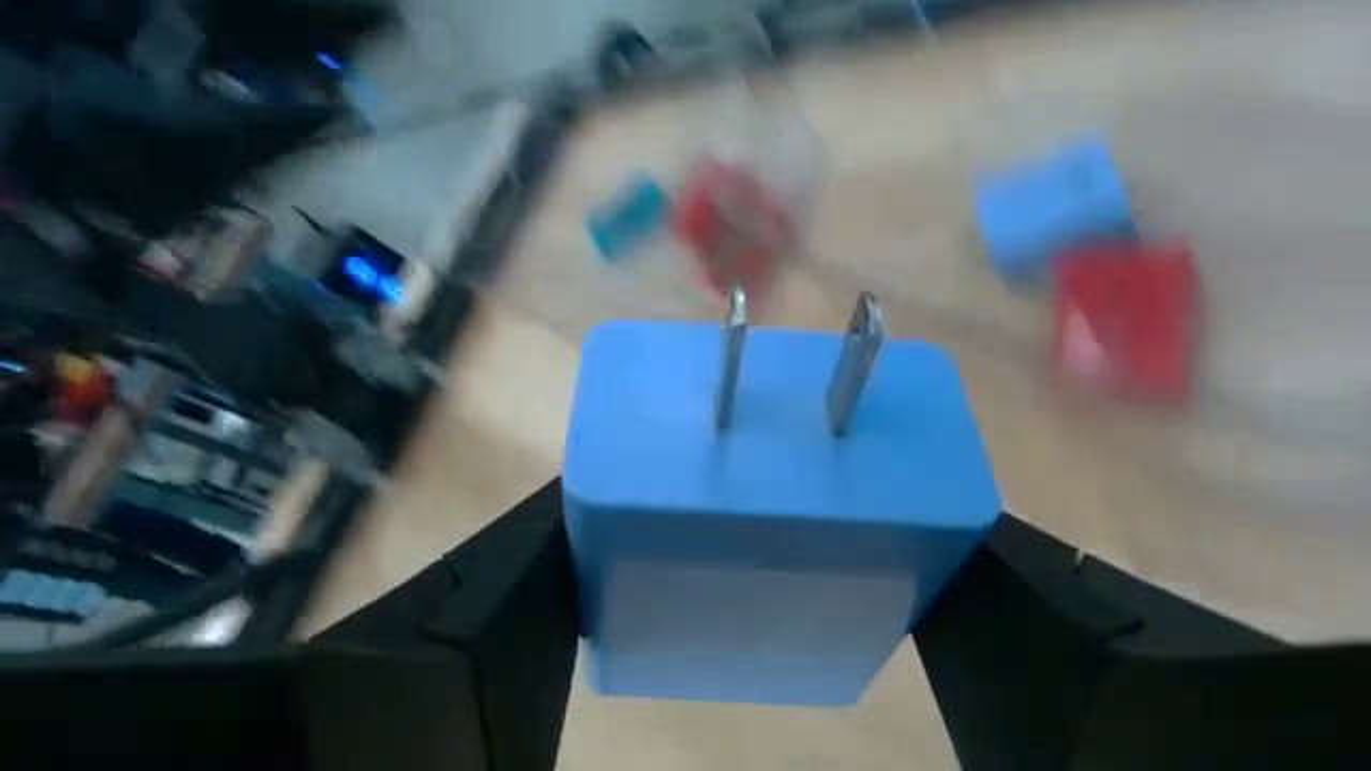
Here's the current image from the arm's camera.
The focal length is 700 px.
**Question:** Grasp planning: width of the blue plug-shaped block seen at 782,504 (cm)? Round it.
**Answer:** 5

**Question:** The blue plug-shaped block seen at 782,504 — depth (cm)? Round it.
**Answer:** 7

